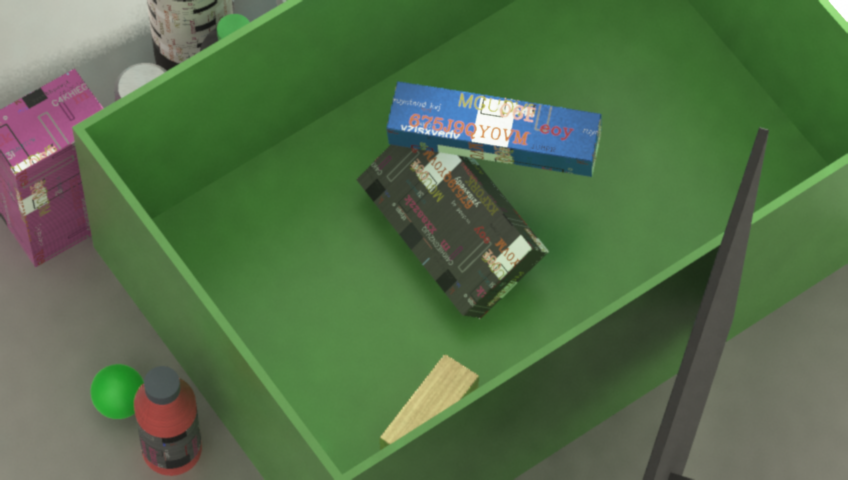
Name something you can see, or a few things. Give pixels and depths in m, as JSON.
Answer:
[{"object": "bottle", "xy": [167, 422], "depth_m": 2.876}]

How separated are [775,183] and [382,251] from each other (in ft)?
1.190

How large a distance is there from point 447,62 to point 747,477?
1.606ft

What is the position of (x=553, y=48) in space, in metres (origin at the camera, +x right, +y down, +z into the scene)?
(0.120, -0.177, 3.161)

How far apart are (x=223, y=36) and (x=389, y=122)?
16.5 cm

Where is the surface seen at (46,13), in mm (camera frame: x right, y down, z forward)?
(-352, -211, 3180)

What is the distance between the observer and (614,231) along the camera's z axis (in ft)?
10.081

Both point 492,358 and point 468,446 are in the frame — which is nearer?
point 468,446

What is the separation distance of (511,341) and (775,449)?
0.251 m

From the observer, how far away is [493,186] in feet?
9.942

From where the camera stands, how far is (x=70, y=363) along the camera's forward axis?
3014mm

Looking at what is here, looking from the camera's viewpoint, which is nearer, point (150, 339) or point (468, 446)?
point (468, 446)

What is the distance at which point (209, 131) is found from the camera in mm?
3013

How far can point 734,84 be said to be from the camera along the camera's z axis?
3.143m

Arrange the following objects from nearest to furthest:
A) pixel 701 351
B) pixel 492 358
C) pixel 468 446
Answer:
pixel 701 351 → pixel 468 446 → pixel 492 358

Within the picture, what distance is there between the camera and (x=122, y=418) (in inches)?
116.99

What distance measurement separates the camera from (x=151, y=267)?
289.8 cm

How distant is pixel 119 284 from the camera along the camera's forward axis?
305.0 centimetres
